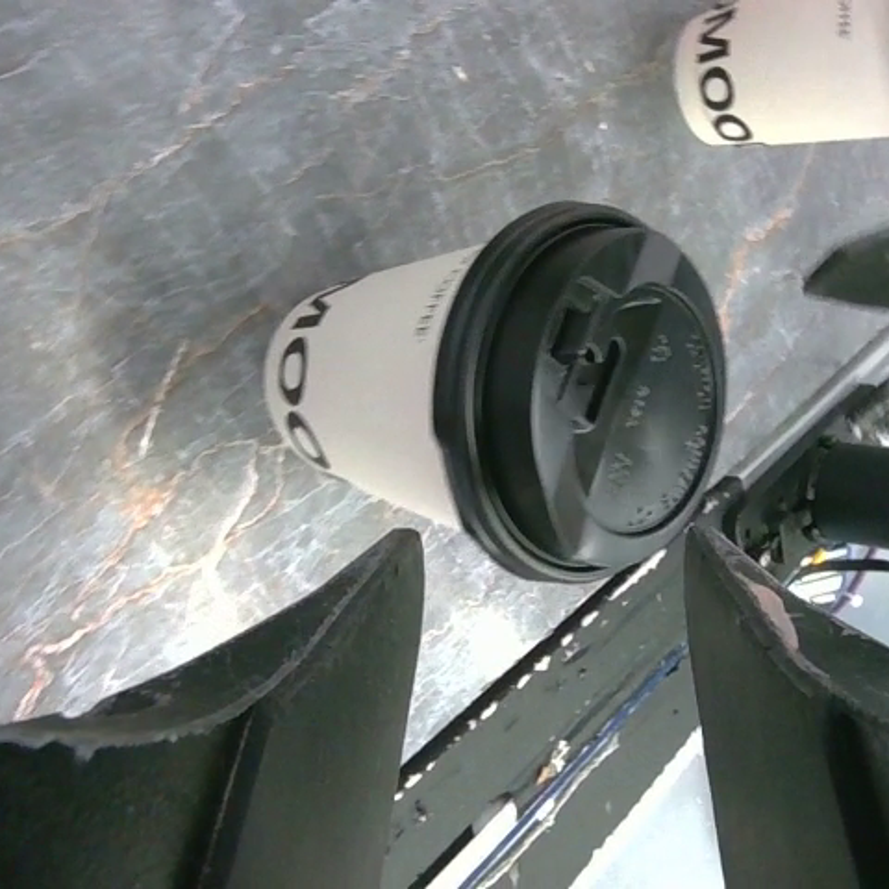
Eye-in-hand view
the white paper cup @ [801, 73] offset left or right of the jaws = 104 millimeters right.
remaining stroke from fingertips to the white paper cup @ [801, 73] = 251 millimeters.
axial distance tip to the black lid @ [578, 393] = 36 millimeters.
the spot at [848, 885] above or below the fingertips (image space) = Below.
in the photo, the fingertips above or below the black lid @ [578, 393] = Below.
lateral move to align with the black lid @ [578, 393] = 6 millimeters right.
